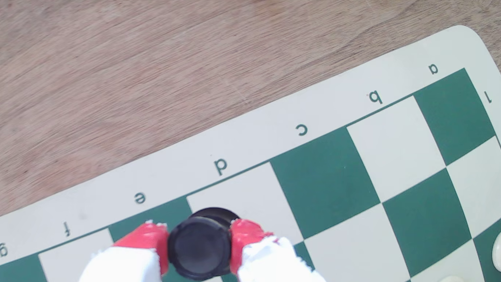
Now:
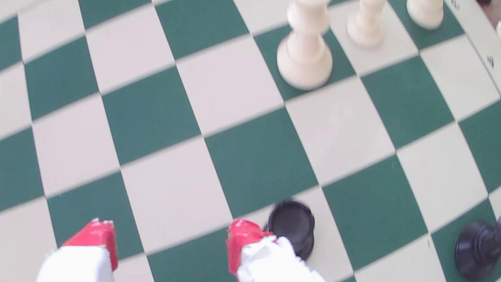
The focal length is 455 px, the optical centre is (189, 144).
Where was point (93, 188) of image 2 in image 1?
out of view
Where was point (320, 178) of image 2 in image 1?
out of view
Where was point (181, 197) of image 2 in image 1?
out of view
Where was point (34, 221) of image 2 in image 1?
out of view
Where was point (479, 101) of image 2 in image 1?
out of view
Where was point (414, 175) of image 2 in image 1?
out of view
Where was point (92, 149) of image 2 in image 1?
out of view
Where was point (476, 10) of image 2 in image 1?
out of view
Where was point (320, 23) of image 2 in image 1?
out of view
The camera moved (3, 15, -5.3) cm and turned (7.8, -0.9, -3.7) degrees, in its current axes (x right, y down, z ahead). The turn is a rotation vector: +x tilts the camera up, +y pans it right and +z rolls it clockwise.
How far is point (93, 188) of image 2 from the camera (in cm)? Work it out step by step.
Same point in image 1: out of view, so can't triangulate
Depth ≈ 19.3 cm
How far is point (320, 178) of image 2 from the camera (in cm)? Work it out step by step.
Same point in image 1: out of view, so can't triangulate
Depth ≈ 17.8 cm
